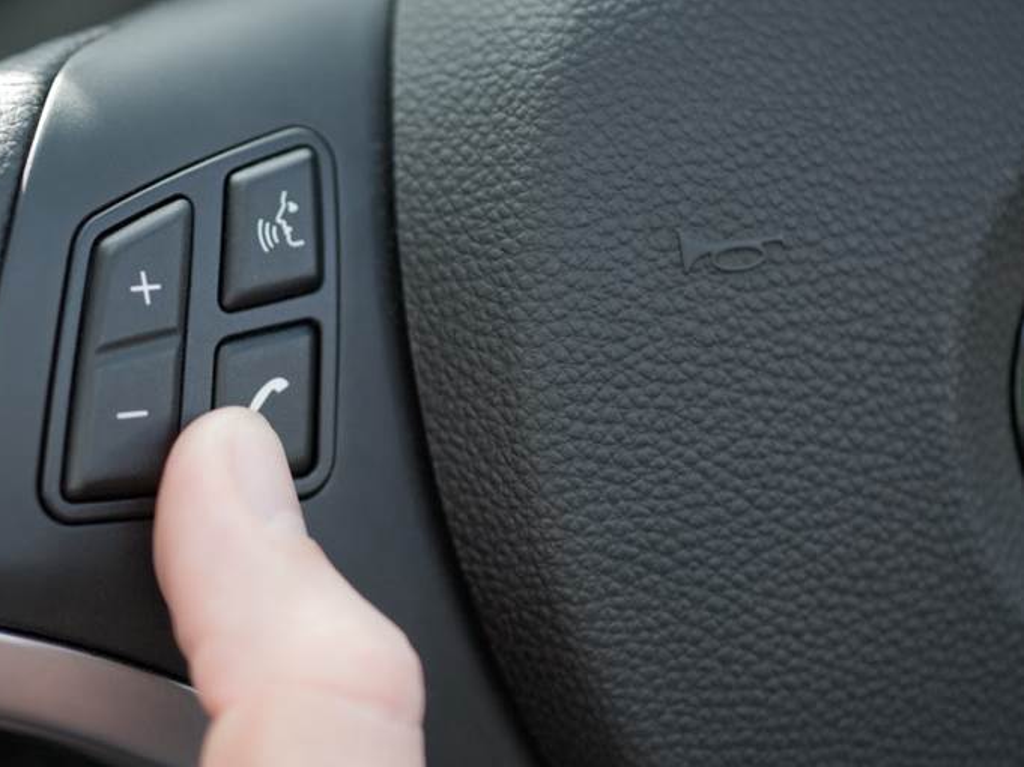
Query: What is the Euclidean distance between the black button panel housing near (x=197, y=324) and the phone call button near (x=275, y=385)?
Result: 1.2 centimetres.
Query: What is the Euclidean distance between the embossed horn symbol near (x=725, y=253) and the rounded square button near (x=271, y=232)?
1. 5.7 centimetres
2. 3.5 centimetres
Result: 1
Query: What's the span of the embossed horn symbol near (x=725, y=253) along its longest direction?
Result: 1.3 centimetres.
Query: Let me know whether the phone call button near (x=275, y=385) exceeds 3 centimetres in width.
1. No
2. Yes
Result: 1
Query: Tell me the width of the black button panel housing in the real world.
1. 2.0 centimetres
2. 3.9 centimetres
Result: 2
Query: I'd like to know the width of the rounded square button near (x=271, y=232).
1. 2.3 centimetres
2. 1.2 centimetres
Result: 2
